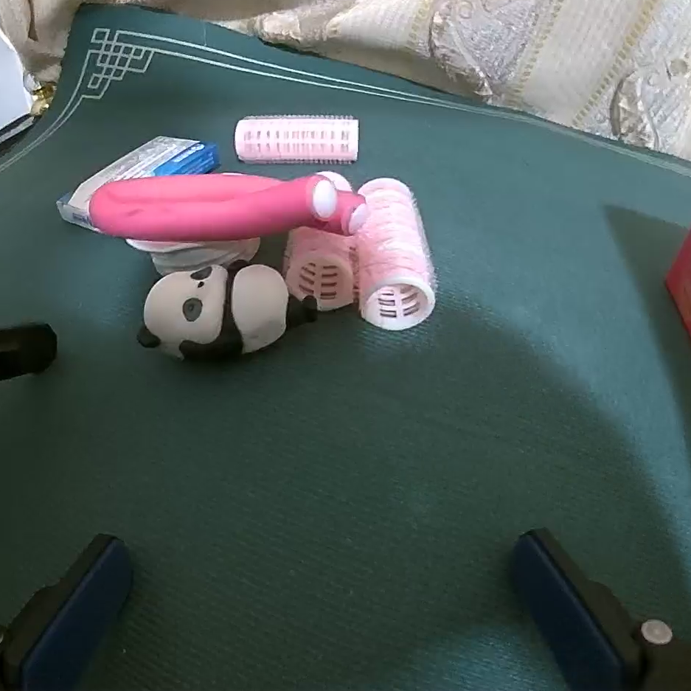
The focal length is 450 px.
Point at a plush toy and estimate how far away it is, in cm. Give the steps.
Pixel: (212, 312)
Endpoints: (141, 327), (294, 297)
Size in pixels = √((294 − 141)² + (327 − 297)²) = 156 px
Real size ≈ 5.0 cm
Distance from the camera = focal length × real size ÷ size in pixels = 450 × 5.0 ÷ 156 = 14.4 cm
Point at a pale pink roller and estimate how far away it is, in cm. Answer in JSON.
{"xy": [311, 139], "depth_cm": 22.5}
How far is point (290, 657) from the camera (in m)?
0.097
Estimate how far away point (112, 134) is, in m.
0.305
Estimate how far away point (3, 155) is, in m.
0.330
